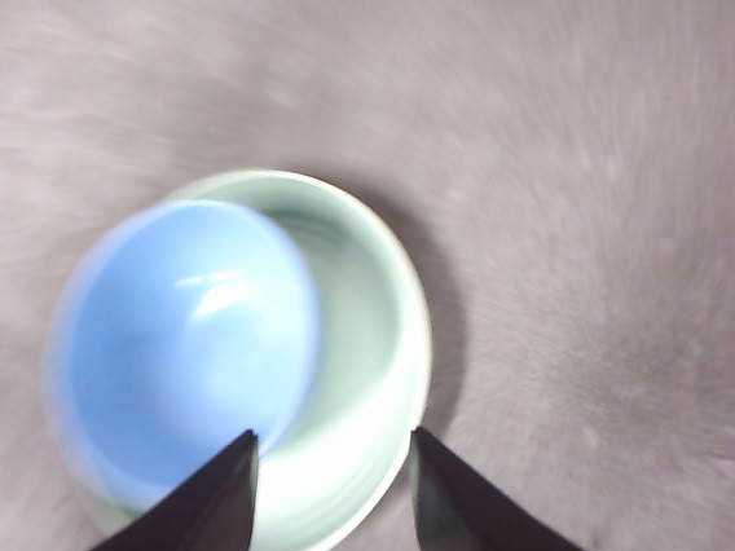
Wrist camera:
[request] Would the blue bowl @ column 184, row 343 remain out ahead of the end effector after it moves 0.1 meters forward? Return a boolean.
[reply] True
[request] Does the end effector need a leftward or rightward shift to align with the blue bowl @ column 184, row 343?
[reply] Left, I think.
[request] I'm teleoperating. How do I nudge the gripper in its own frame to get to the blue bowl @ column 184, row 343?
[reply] The gripper should go 0.081 meters to the left, 0.061 meters down and 0.186 meters forward.
